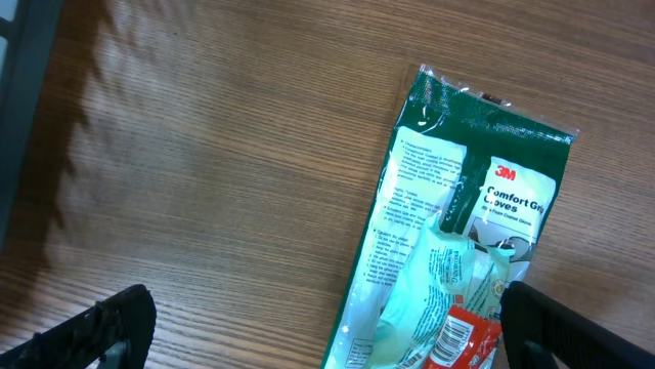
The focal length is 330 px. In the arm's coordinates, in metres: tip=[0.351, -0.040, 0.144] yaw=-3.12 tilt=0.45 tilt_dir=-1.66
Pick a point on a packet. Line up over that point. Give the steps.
Packet: at (472, 174)
Spot straight below the gripper: (315, 229)
Offset right in the image ≈ 0.114 m
Offset up in the image ≈ 0.042 m
Image right, in the arm's axes = (cos(yaw), sin(yaw)) = (cos(-3.12), sin(-3.12)) = (-1.000, -0.022)
Image up, in the arm's axes = (-sin(yaw), cos(yaw)) = (0.022, -1.000)
Move = offset right × image right + offset up × image up = 0.114 × (-1.000, -0.022) + 0.042 × (0.022, -1.000) = (-0.113, -0.045) m
Target = tip + move = (0.351, -0.040) + (-0.113, -0.045) = (0.238, -0.085) m
Length of the move = √((-0.113)² + (-0.045)²) = 0.122 m
Lined up before moving (within 0.02 m)? 0.122 ≥ 0.02, so no
